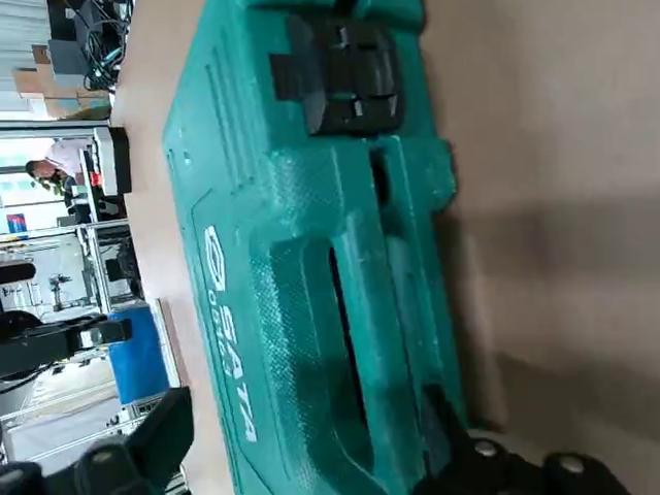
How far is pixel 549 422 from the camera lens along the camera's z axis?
0.561ft

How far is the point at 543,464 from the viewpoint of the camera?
0.094 m

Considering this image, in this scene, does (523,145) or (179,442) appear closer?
(179,442)

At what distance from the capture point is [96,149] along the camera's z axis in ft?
3.261

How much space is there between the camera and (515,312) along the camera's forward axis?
17.6 centimetres

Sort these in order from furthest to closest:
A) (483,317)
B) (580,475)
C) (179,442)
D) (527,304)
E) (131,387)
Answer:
(131,387) > (483,317) > (527,304) > (179,442) > (580,475)

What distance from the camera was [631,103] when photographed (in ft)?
0.416

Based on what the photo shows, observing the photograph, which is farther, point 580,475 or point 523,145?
point 523,145

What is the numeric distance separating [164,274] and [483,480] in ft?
2.990

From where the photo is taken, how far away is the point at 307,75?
0.492 ft

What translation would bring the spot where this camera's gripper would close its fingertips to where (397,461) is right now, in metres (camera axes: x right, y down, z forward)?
(0.034, 0.028, 0.000)

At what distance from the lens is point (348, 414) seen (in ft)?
0.597

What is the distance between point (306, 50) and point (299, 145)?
0.036 m

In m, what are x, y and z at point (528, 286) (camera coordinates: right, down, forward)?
(0.083, 0.016, 0.168)

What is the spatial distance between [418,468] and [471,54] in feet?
0.568

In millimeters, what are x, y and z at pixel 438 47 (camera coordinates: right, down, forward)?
(50, -93, 183)

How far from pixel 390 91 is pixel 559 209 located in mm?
81

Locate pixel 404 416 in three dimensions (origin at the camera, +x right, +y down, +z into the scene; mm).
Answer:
(29, 66, 157)

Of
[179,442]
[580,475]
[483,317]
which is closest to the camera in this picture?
[580,475]

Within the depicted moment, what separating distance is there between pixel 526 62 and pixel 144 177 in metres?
0.889

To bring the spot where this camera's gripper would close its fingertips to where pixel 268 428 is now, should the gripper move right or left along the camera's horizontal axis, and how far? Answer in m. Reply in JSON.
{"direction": "left", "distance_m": 0.024}

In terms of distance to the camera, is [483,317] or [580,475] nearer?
[580,475]

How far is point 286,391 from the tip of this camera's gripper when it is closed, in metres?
0.033

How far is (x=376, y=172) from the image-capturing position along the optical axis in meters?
0.168

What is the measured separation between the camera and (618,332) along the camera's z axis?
0.466ft

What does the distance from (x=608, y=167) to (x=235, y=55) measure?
0.142 metres

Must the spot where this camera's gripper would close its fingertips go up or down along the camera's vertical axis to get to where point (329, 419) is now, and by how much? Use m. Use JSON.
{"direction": "down", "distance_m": 0.022}
